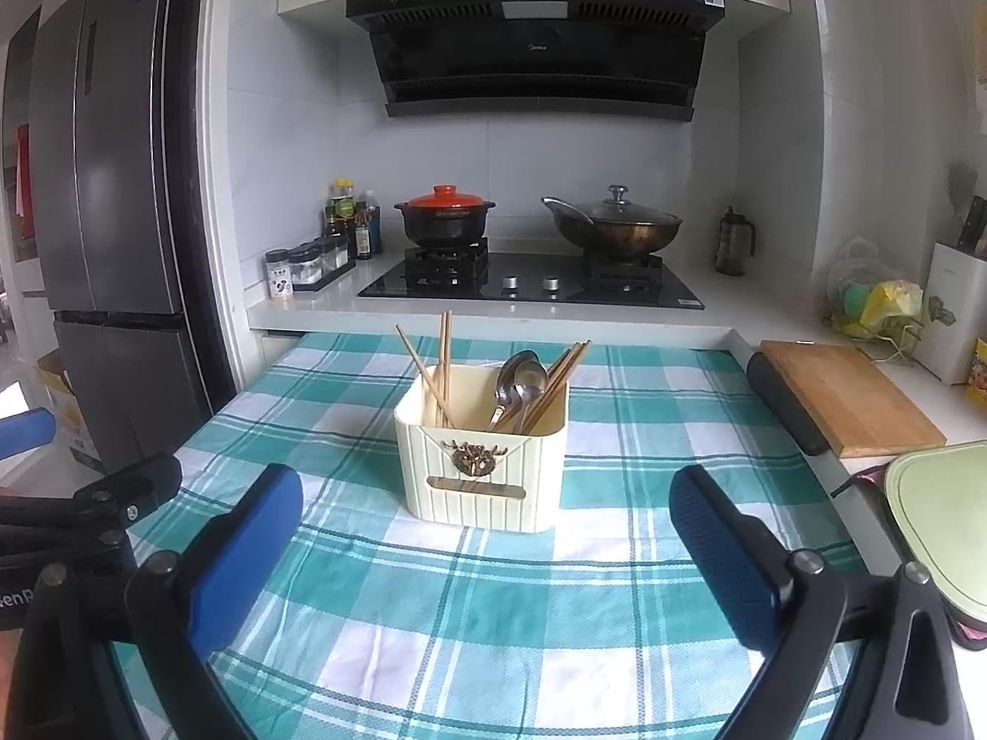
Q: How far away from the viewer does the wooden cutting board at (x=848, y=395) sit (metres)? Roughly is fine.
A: 0.48 m
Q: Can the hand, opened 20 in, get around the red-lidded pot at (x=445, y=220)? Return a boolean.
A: True
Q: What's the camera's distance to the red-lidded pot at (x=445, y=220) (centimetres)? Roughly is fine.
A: 103 cm
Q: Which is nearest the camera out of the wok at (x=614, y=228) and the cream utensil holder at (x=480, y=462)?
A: The cream utensil holder
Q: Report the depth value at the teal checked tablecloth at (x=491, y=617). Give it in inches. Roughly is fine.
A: 13 in
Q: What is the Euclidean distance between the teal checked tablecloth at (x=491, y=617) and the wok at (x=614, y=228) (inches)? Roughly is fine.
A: 32 in
